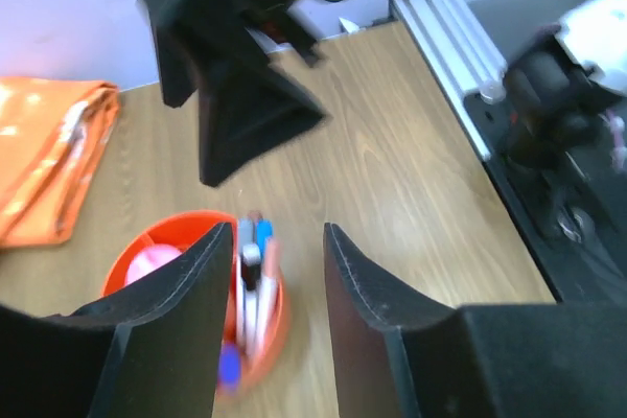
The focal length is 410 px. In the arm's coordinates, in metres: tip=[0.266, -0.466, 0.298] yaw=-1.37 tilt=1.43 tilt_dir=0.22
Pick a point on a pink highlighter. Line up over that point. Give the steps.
Pink highlighter: at (157, 255)
Where the gripper would land: (335, 353)
Gap right in the image ≈ -0.106 m
Gap up in the image ≈ 0.040 m
Image right, in the arm's axes = (cos(yaw), sin(yaw)) = (cos(-1.37), sin(-1.37)) = (0.199, -0.980)
Image up, in the arm's axes = (-sin(yaw), cos(yaw)) = (0.980, 0.199)
Move = gap right · image right + gap up · image up = -0.106 · (0.199, -0.980) + 0.040 · (0.980, 0.199) = (0.018, 0.112) m
Goal = tip + move = (0.266, -0.466) + (0.018, 0.112) = (0.284, -0.354) m
Distance to move = √(0.018² + 0.112²) = 0.113 m
Lined up before the move (within 0.02 m)? 0.113 ≥ 0.02, so no
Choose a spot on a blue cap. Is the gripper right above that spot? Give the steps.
Blue cap: at (231, 358)
Where the gripper would land: (335, 353)
Gap right in the image ≈ -0.061 m
Gap up in the image ≈ -0.020 m
Image right, in the arm's axes = (cos(yaw), sin(yaw)) = (cos(-1.37), sin(-1.37)) = (0.199, -0.980)
Image up, in the arm's axes = (-sin(yaw), cos(yaw)) = (0.980, 0.199)
Move = gap right · image right + gap up · image up = -0.061 · (0.199, -0.980) + (-0.020) · (0.980, 0.199) = (-0.032, 0.056) m
Goal = tip + move = (0.266, -0.466) + (-0.032, 0.056) = (0.234, -0.410) m
Distance to move = √((-0.032)² + 0.056²) = 0.064 m
Lined up (within 0.02 m)? 0.064 ≥ 0.02, so no
